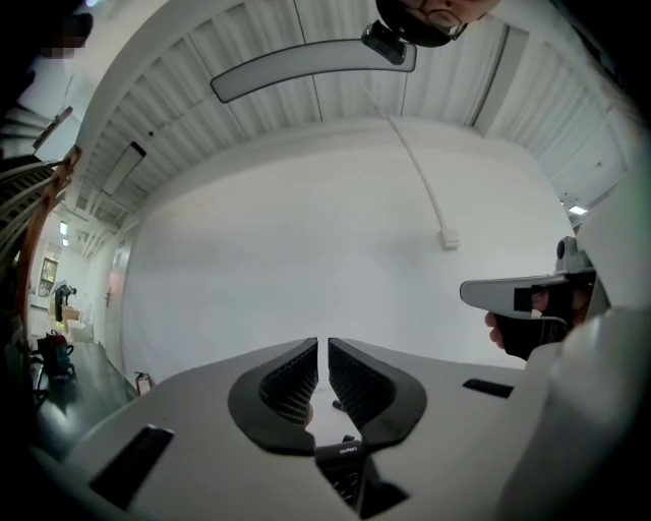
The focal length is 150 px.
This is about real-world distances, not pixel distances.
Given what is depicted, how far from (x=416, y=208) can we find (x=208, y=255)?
1.20 meters

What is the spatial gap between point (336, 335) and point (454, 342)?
50.3 centimetres

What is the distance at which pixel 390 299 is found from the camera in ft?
1.92

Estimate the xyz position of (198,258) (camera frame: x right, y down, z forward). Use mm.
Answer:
(-799, -19, 819)

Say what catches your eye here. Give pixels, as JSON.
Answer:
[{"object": "hair dryer", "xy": [348, 467]}]

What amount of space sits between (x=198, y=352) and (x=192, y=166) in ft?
6.17

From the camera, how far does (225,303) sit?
0.70m

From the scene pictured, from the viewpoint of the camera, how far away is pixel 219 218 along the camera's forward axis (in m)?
0.88

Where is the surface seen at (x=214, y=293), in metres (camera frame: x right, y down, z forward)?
(-0.606, 0.173, 0.730)

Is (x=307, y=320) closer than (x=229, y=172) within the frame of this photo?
Yes

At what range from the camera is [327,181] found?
811 millimetres

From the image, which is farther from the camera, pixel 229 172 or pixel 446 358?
pixel 229 172

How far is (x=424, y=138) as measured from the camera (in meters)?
0.82

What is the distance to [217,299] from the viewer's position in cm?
71.6

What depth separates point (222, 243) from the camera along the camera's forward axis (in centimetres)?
81.2

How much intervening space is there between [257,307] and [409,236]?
771mm

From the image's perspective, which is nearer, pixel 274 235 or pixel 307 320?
pixel 307 320

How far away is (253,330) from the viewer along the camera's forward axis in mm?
640
